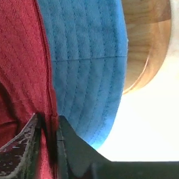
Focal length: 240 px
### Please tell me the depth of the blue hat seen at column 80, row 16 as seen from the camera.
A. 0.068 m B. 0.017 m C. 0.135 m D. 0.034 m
C. 0.135 m

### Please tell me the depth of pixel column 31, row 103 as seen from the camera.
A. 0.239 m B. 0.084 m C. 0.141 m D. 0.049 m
C. 0.141 m

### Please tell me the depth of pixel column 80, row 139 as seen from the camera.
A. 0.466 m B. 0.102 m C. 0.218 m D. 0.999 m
B. 0.102 m

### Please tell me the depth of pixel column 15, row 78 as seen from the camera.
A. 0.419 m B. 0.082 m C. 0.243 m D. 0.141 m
D. 0.141 m

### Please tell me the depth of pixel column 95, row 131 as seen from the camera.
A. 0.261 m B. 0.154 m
B. 0.154 m

